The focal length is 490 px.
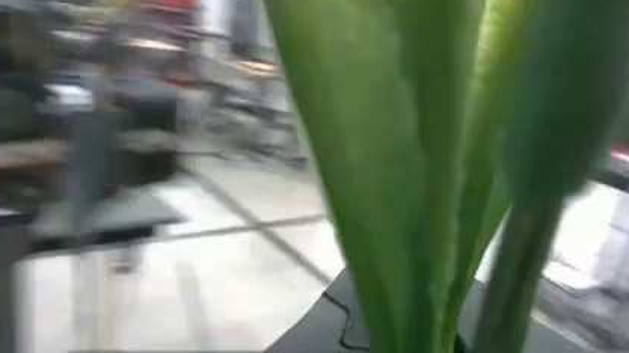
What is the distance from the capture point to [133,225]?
1.139 m

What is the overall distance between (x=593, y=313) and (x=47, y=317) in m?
3.063

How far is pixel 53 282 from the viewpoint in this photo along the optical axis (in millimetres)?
2488

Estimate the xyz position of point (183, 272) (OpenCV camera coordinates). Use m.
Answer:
(-0.745, 0.549, 2.876)

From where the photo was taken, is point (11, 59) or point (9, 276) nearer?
point (11, 59)

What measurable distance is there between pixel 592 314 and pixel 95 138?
3.423 metres

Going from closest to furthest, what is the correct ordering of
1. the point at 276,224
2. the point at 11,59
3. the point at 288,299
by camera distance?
the point at 11,59 < the point at 288,299 < the point at 276,224

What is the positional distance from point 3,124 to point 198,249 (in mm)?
2980

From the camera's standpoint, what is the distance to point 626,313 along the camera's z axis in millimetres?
2807

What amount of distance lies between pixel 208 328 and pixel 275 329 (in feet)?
1.070

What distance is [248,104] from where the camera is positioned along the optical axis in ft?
18.673

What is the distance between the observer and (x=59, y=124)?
0.919 ft

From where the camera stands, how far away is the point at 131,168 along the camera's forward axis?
291mm

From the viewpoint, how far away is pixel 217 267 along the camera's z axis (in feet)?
9.749

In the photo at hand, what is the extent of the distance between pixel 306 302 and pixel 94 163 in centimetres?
259.1

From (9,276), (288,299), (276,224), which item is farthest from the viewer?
(276,224)

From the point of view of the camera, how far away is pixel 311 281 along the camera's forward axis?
300.4 centimetres

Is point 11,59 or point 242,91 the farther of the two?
point 242,91

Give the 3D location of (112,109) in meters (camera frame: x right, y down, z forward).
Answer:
(-0.111, -0.037, 0.279)

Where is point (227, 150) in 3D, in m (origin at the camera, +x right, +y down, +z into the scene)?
(-0.889, -0.274, 5.132)

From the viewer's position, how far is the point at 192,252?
3102mm

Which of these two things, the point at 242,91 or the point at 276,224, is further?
the point at 242,91

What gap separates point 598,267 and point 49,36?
382.4 centimetres
